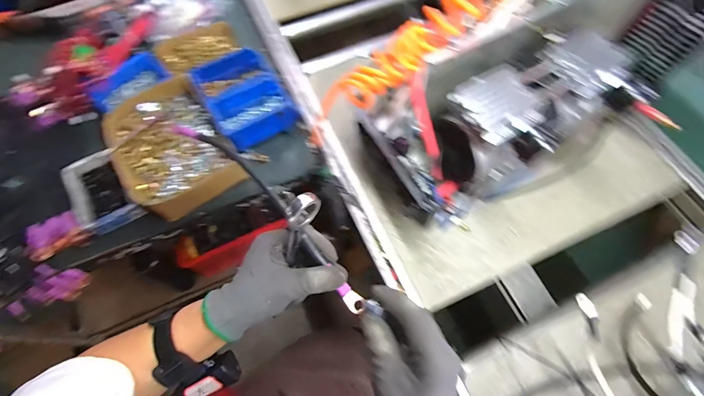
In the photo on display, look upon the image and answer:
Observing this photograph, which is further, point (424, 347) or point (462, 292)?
point (462, 292)

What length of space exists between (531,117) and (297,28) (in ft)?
2.165

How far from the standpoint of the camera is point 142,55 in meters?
0.744

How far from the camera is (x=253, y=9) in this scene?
0.898m

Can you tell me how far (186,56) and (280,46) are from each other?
8.66 inches

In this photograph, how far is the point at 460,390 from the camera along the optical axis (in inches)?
21.48

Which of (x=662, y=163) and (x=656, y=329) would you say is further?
(x=662, y=163)

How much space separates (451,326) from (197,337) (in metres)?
0.979

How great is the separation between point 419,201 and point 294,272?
29.2 centimetres

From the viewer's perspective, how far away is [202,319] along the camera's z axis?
33.4cm

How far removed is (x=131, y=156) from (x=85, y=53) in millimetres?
252

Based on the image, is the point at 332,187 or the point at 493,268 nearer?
the point at 493,268

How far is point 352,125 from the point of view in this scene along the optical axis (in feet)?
2.245

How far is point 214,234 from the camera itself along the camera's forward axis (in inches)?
39.72

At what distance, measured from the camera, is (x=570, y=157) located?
0.691 m

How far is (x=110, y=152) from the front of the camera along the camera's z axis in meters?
0.636

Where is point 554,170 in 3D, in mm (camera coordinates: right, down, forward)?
(406, -56, 684)

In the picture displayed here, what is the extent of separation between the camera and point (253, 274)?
335 mm

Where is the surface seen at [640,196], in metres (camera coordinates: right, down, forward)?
(0.558, -0.003, 0.660)

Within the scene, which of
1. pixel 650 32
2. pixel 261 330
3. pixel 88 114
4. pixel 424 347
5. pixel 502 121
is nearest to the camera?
pixel 424 347

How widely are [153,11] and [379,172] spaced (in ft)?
2.256

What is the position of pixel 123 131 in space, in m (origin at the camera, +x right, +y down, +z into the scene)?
(-0.453, -0.133, 0.676)

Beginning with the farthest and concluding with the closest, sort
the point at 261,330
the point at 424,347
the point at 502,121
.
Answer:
the point at 261,330
the point at 502,121
the point at 424,347
